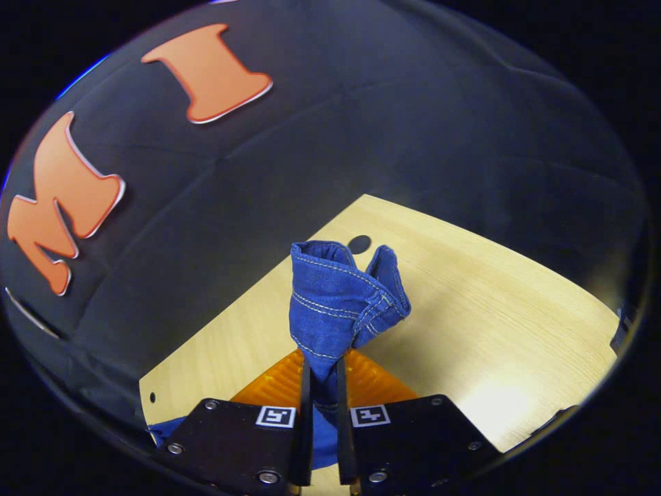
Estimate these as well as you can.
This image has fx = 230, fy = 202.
1. please estimate depth for the point at (457,332)
Use cm.
15.9 cm
2. Compute the norm of the vector from the point at (270,223) to the point at (321,92). Use cm.
35.4 cm
3. Estimate the camera's range to the point at (184,291). Use cm.
44.0 cm
4. What depth would a depth sensor at the camera report for the point at (321,92)? Use cm.
35.5 cm
5. I need to know: is the point at (414,279) nearer the camera than the point at (270,223) is?
Yes
6. Check: the point at (263,246) nearer than 21 cm to camera?
No
